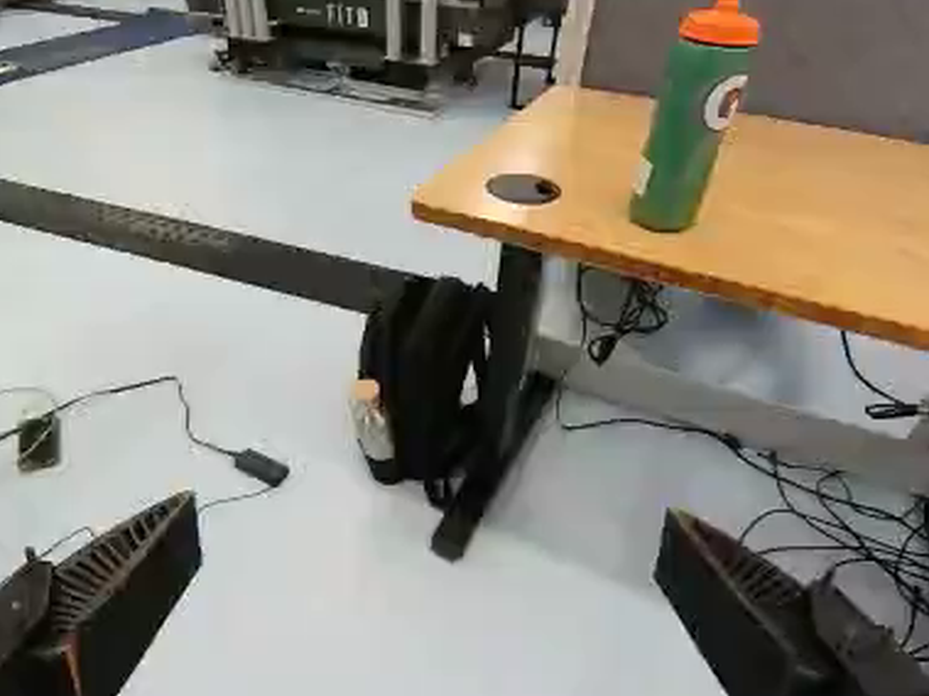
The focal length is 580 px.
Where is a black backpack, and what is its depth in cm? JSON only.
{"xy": [425, 385], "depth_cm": 108.2}
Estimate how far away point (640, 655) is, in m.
0.977
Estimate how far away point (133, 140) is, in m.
2.680
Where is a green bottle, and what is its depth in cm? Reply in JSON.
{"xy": [690, 113], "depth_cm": 55.5}
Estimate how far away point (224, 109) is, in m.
3.033
